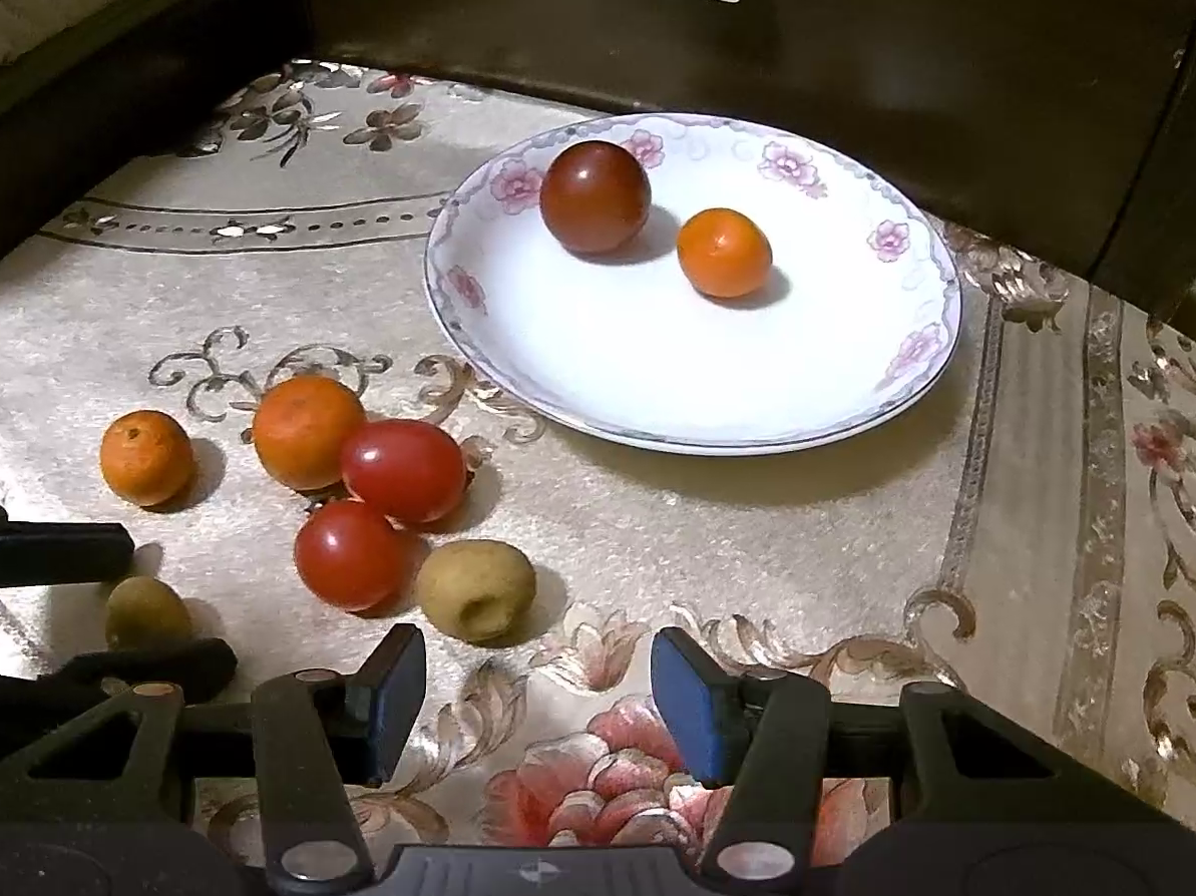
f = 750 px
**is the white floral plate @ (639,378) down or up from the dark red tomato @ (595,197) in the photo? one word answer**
down

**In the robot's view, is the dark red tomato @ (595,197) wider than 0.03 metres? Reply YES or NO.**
YES

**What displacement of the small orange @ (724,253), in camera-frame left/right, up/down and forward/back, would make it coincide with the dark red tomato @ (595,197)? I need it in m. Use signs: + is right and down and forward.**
[-0.042, -0.022, 0.012]

